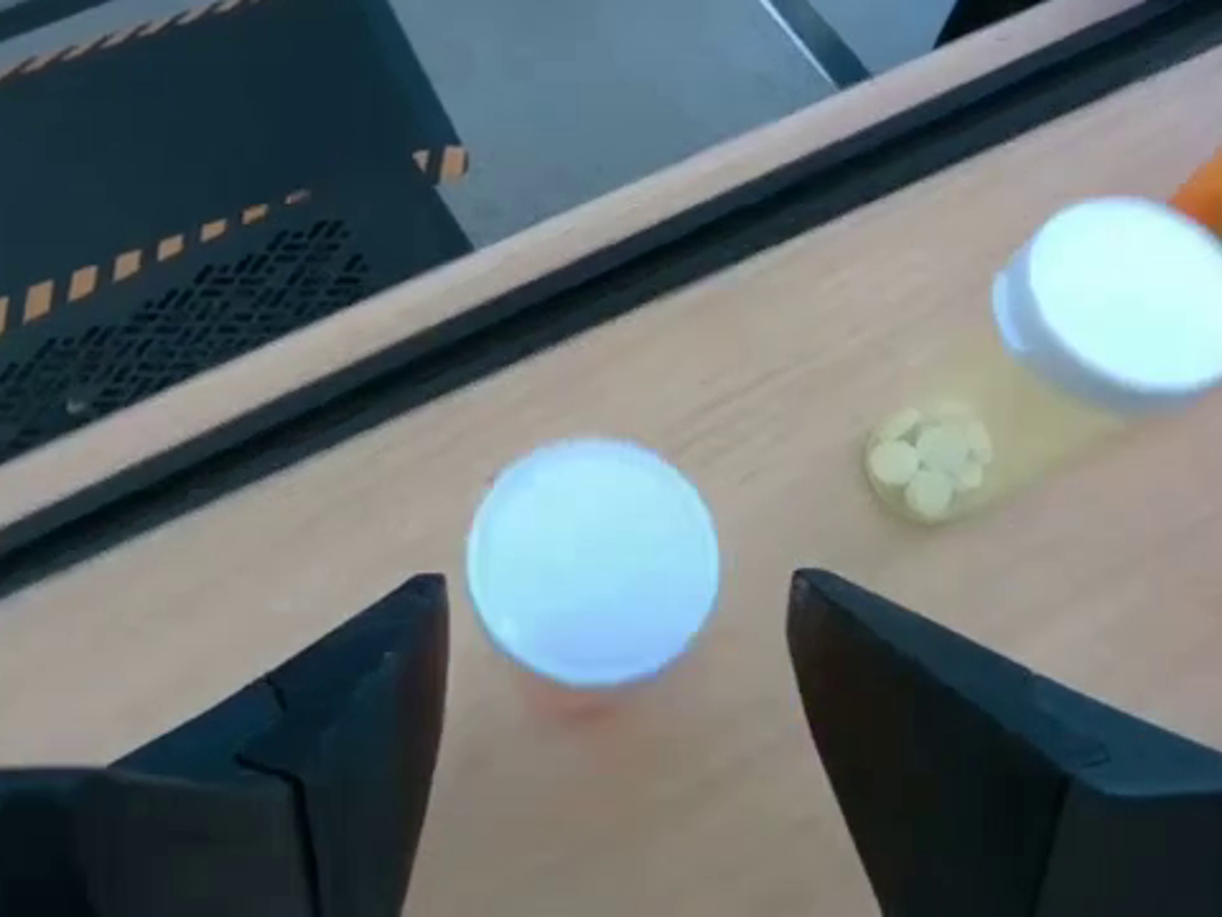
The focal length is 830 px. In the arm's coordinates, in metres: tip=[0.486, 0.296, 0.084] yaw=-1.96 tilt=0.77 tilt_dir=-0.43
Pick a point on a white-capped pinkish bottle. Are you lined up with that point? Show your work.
White-capped pinkish bottle: pixel (594, 566)
Going straight down, the gripper lands at: (618, 610)
Gap right in the picture ≈ -0.006 m
Gap up in the picture ≈ -0.002 m
Picture right, in the arm's axes = (cos(yaw), sin(yaw)) = (cos(-1.96), sin(-1.96)) = (-0.379, -0.925)
Picture up, in the arm's axes = (-sin(yaw), cos(yaw)) = (0.925, -0.379)
Move = gap right * picture right + gap up * picture up = -0.006 * (-0.379, -0.925) + (-0.002) * (0.925, -0.379) = (0.000, 0.006) m
Goal = tip + move = (0.486, 0.296) + (0.000, 0.006) = (0.486, 0.302) m
Distance to move = sqrt(0.000^2 + 0.006^2) = 0.006 m
Lined up (within 0.02 m)? 0.006 < 0.02, so yes
